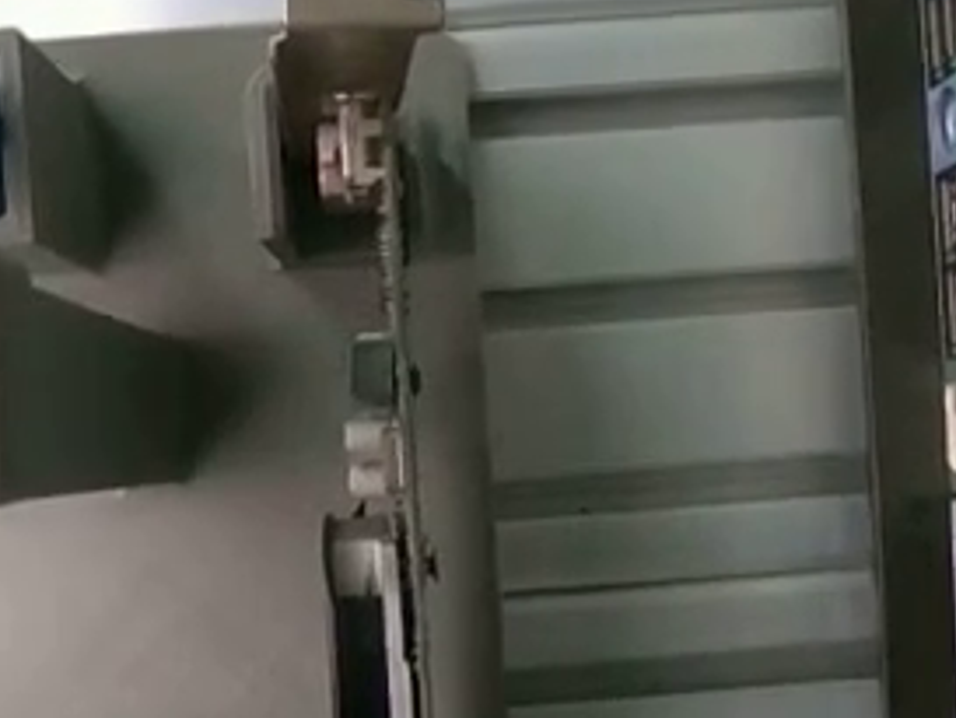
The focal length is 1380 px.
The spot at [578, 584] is 0.000 meters above the table.
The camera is 0.289 meters above the table.
